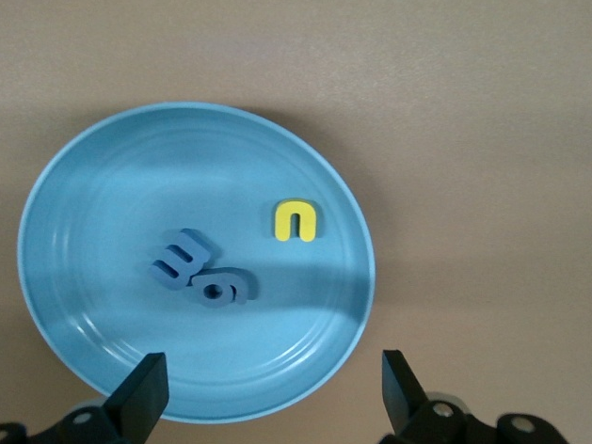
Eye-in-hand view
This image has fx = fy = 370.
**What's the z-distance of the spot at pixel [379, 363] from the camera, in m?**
0.251m.

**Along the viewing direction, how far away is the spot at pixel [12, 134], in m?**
0.201m.

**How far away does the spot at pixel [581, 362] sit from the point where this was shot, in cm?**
25.5cm.

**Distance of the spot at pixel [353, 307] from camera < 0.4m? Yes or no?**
Yes.

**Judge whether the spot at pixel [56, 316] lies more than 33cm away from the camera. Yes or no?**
No.

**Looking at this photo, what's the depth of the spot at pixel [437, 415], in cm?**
10.1cm.

